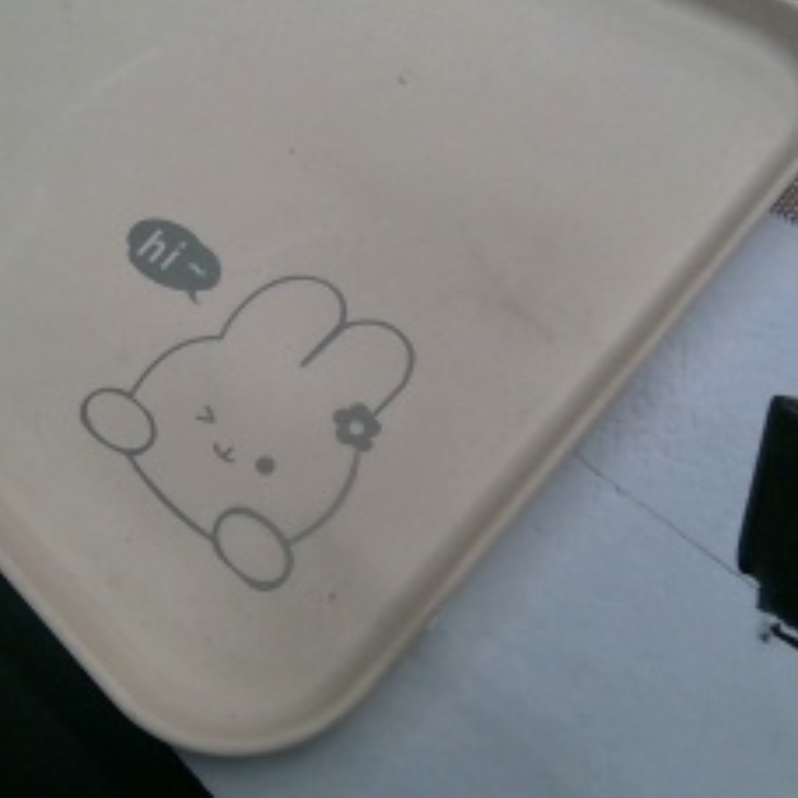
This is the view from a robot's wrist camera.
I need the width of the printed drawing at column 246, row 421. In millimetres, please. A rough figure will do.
66
